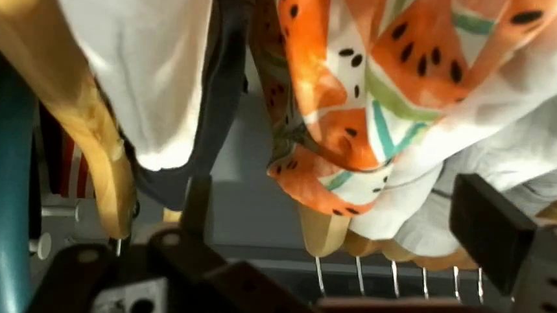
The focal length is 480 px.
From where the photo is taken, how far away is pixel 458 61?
0.511 feet

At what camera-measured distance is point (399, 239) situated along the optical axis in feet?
0.95

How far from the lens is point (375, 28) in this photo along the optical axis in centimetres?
19.2

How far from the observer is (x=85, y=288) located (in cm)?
9.7

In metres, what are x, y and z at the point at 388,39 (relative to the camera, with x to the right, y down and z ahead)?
(0.042, -0.045, 0.183)

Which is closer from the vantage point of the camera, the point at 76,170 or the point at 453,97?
the point at 453,97

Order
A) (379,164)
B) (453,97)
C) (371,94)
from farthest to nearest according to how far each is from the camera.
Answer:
1. (379,164)
2. (371,94)
3. (453,97)

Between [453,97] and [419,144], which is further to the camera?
[419,144]

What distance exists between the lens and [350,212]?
0.25 meters

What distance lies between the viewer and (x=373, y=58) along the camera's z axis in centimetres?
19.3

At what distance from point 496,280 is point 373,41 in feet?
0.33

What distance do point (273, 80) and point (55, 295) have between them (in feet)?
0.94

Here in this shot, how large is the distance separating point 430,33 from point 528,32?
0.109 feet

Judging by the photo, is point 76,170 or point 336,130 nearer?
point 336,130

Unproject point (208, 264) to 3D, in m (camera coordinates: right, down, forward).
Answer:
(-0.015, 0.023, 0.103)

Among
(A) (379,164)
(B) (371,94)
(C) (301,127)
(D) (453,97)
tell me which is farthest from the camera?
(C) (301,127)

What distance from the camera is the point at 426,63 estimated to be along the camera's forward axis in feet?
0.55

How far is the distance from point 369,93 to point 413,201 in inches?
3.19

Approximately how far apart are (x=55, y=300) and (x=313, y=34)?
0.17 metres

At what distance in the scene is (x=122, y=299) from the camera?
0.11m

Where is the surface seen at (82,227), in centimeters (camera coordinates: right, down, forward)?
(-15.9, 5.8, 37.7)

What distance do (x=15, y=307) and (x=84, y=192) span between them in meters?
0.23

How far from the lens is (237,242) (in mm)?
628
